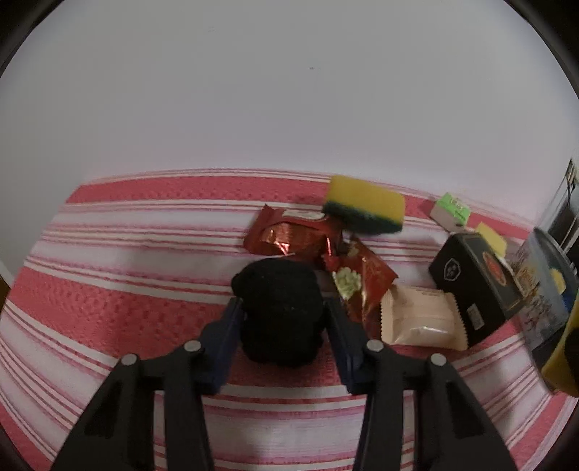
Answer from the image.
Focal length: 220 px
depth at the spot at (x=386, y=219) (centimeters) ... 14.6
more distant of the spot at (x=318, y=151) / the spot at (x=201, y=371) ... spot at (x=318, y=151)
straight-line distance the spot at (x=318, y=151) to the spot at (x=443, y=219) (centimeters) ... 17.1
